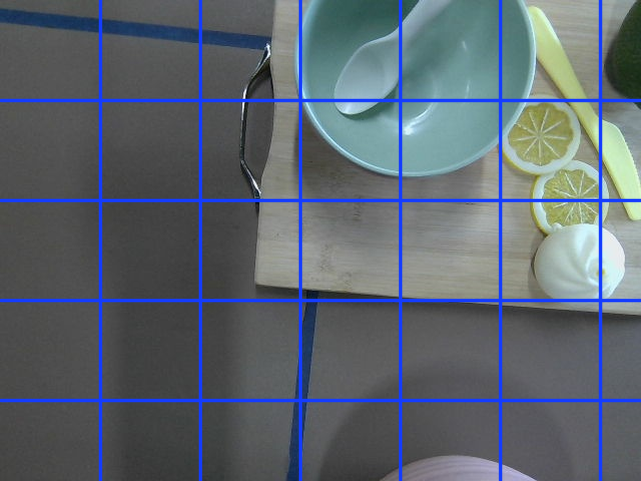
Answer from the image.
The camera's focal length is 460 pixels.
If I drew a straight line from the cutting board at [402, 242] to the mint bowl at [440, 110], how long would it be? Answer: 0.095 m
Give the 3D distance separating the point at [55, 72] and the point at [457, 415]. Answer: 0.394 m
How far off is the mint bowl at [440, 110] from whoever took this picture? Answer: 0.311 m
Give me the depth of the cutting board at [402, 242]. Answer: 0.340 m
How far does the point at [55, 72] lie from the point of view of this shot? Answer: 0.338 m
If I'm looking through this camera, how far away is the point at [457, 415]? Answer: 0.355 m
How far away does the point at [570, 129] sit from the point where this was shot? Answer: 0.339 m
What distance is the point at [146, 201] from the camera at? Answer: 0.343 m
